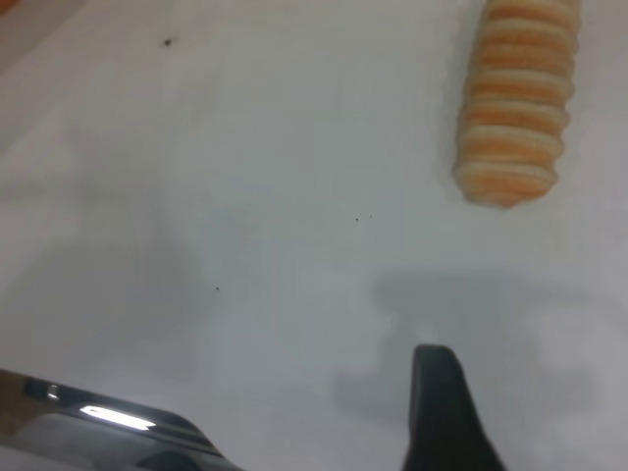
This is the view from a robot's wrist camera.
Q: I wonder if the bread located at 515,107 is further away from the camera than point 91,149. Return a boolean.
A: False
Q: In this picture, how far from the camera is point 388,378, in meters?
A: In this image, the depth of point 388,378 is roughly 0.38 m.
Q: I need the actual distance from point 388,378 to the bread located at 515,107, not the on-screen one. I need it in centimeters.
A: In the real scene, point 388,378 and the bread located at 515,107 are separated by 18 cm, point to point.
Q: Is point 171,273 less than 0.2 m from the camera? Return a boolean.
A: False
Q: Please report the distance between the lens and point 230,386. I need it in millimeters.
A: Point 230,386 appears at a camera distance of 389 mm.
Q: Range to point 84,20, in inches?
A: Relative to the camera, point 84,20 sits at a depth of 16 in.
